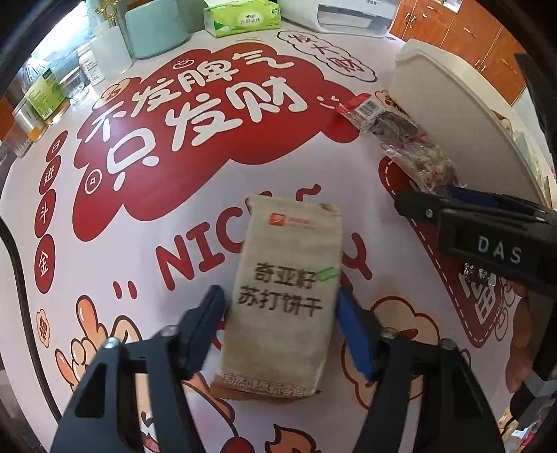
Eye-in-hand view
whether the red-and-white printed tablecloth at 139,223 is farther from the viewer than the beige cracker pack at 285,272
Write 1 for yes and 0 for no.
1

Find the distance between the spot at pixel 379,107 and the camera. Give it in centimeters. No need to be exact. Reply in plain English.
The spot at pixel 379,107 is at a depth of 17 cm.

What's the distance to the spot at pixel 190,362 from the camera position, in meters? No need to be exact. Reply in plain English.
Seen from the camera, the spot at pixel 190,362 lies at a depth of 0.06 m.

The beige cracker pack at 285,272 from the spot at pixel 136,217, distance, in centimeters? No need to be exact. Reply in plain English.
The segment joining the beige cracker pack at 285,272 and the spot at pixel 136,217 has a length of 12 cm.

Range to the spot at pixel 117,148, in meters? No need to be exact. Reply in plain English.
The distance from the camera to the spot at pixel 117,148 is 0.16 m.

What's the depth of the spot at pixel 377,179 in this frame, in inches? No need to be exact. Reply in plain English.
From the viewpoint of this photo, the spot at pixel 377,179 is 6 in away.

